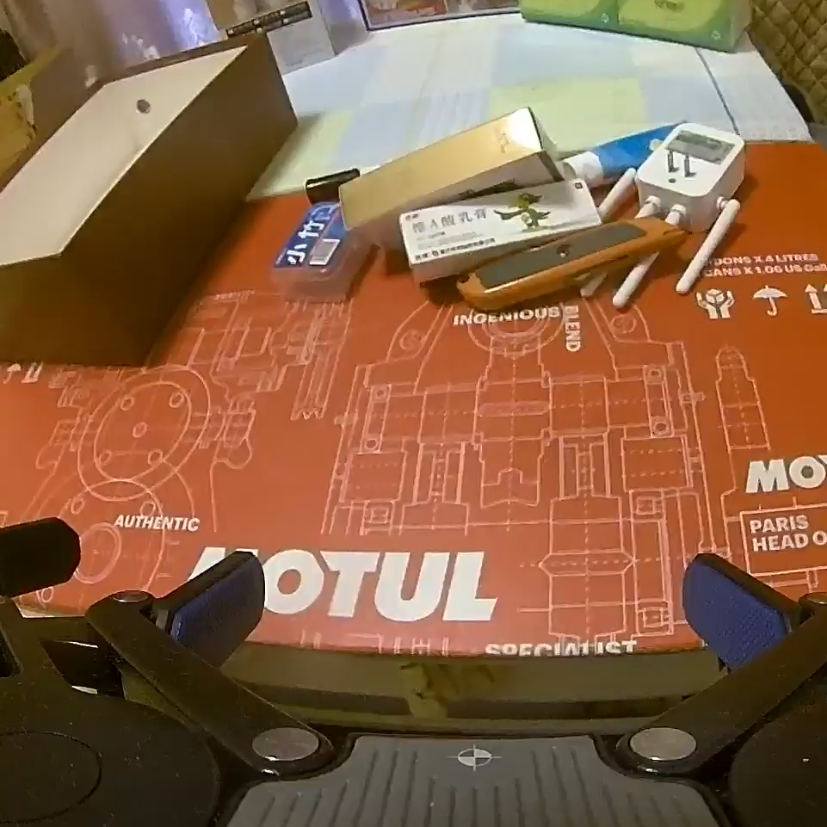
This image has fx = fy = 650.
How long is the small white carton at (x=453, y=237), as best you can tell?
That's around 0.127 metres.

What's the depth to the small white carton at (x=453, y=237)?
Roughly 0.398 metres.

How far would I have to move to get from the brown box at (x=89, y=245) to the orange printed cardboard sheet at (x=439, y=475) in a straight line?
I'd say 0.291 metres.

